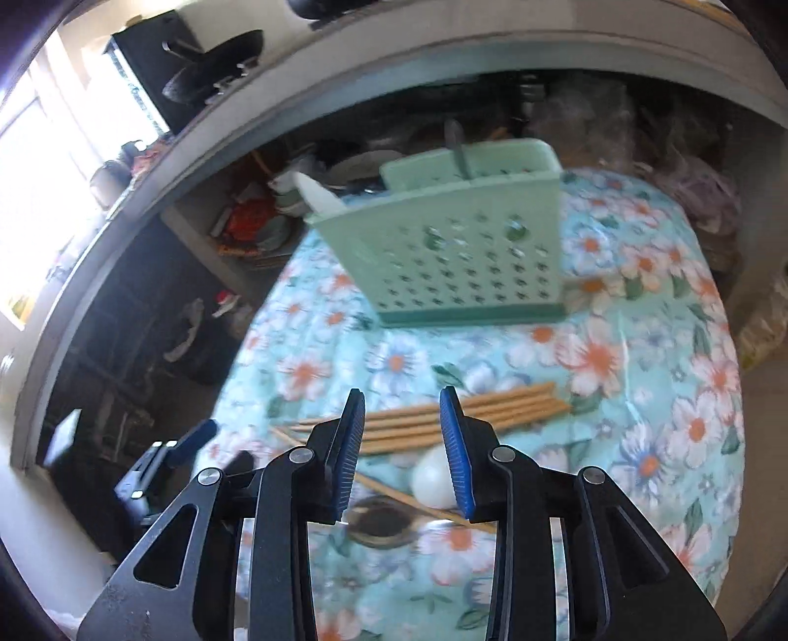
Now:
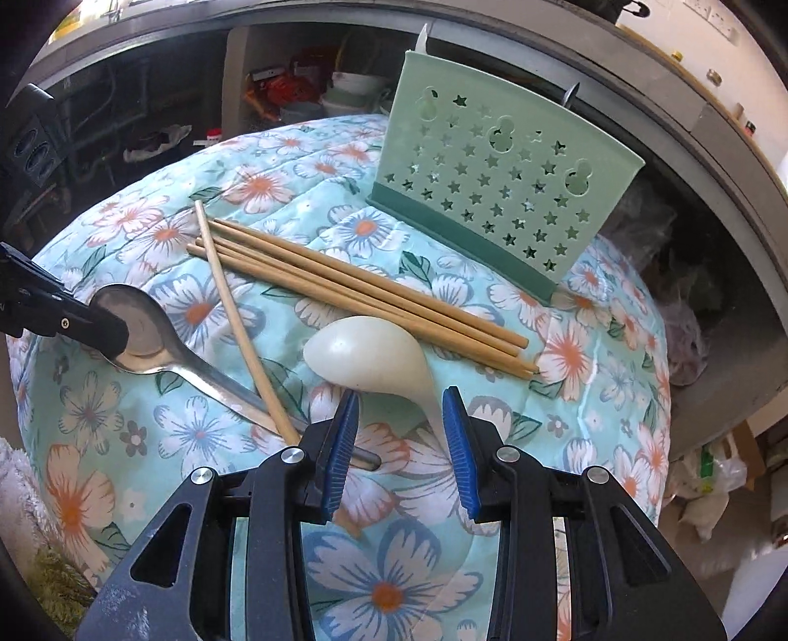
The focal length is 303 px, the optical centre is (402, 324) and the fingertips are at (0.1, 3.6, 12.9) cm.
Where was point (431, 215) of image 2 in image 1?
[433, 312]
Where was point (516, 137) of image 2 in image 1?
[443, 232]
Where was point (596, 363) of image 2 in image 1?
[625, 342]
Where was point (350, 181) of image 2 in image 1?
[360, 317]
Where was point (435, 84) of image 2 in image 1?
[353, 232]
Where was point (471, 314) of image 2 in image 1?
[503, 391]
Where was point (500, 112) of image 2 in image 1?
[415, 224]
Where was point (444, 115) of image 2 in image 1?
[380, 249]
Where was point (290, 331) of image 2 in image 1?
[400, 480]
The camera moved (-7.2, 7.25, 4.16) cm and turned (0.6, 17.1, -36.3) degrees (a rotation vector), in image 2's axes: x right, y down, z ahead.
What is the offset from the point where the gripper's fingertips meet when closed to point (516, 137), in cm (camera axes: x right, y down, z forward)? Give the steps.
Same point in image 1: (443, 232)
Lens distortion: too large to triangulate
Depth by eye ≈ 16.1 cm
Right of the camera ≈ 7.5 cm
Down from the camera ≈ -12.3 cm
From the fingertips = (right, down, depth) - fingertips = (7.5, -12.3, 16.1) - (0.1, 3.6, 12.9) = (7.4, -15.9, 3.2) cm
If I closed now, would that point be between the fingertips? no
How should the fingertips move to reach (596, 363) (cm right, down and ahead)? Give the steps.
Same point in image 1: (625, 342)
Lens distortion: large, but it has little effect on this depth
With the camera's turn undone = (625, 342) rotated by (-0.6, -17.1, 36.3) degrees = (468, 429)
Disparity in x = 468 - 596 = -128 px
Pixels from centre = 468 - 402 = 66 px
Depth = (focal length * move right - pixels from centre * move ahead) / disparity = (303 * (-7.2) - 66 * 4.16) / (-128) = (-2181.6 - 274.56) / (-128) = -2456.16 / (-128) = 19.2 cm
Right of the camera ≈ 14.5 cm
Down from the camera ≈ 2.9 cm
From the fingertips = (right, down, depth) - fingertips = (14.5, 2.9, 19.2) - (0.1, 3.6, 12.9) = (14.4, -0.7, 6.3) cm
If I closed now, would that point be between the fingertips? no
